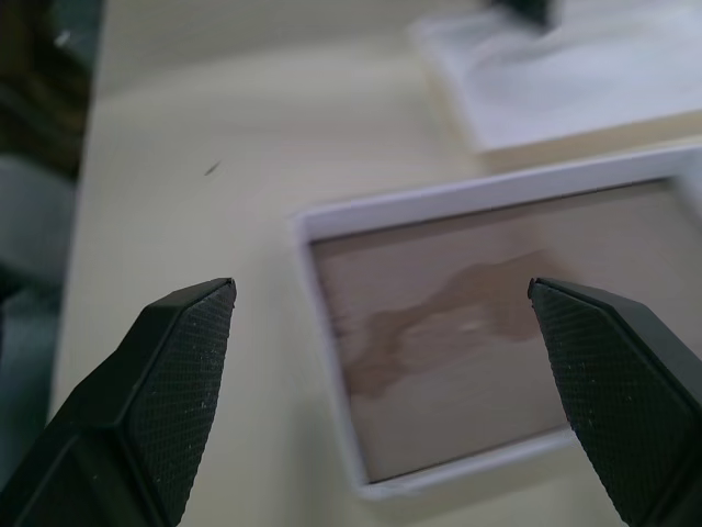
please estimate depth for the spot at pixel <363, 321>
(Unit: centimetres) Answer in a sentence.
In this image, the depth of the spot at pixel <363, 321> is roughly 16.2 cm.
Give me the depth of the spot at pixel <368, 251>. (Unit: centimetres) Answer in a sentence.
In this image, the depth of the spot at pixel <368, 251> is roughly 17.6 cm.
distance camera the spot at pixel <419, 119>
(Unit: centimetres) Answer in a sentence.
The camera sees the spot at pixel <419, 119> at a depth of 22.1 cm.
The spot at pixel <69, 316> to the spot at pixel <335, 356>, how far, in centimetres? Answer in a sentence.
distance from the spot at pixel <69, 316> to the spot at pixel <335, 356> is roughly 10.2 cm
